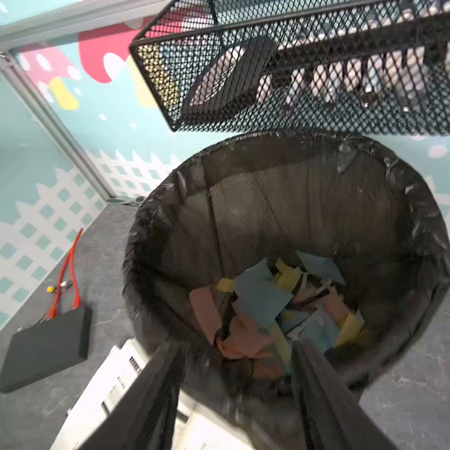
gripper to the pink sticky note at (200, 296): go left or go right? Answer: Left.
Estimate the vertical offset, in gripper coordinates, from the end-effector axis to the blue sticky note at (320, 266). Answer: Down: 16.2 cm.
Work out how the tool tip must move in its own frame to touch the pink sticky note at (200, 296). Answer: Left: 5.2 cm, down: 15.8 cm and forward: 20.6 cm.
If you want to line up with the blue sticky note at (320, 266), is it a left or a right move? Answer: Right.
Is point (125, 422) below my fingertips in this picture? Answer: Yes.
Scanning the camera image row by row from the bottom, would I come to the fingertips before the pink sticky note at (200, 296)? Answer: Yes.
